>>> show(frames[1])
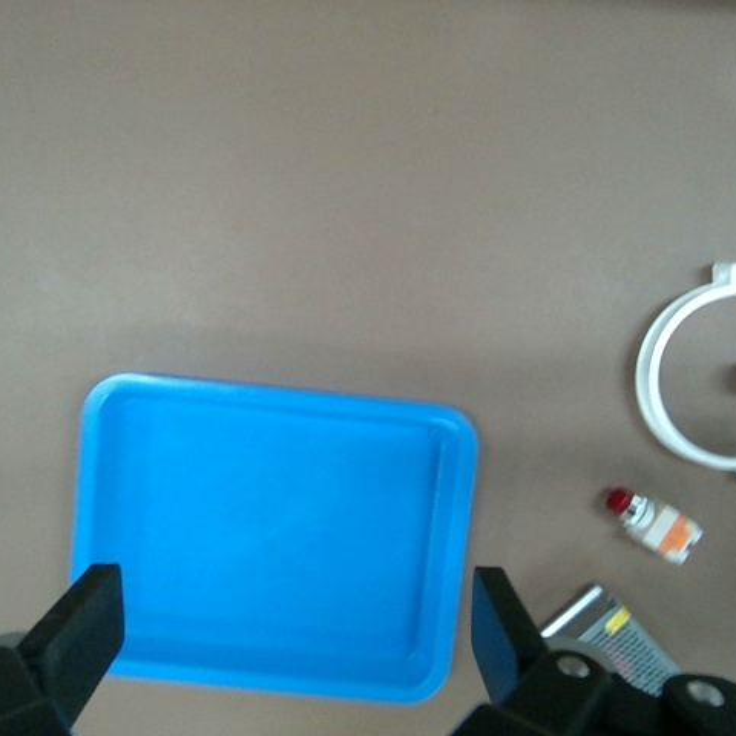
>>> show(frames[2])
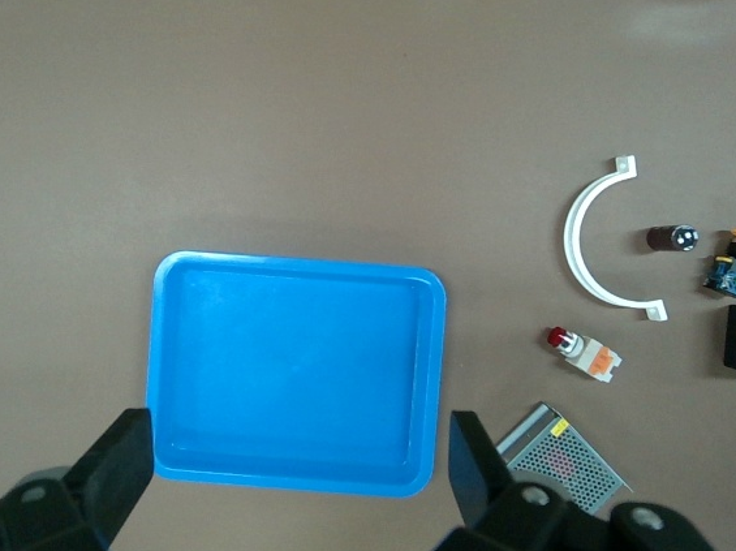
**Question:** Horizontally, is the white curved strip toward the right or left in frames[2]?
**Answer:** right

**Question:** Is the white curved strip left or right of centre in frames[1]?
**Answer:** right

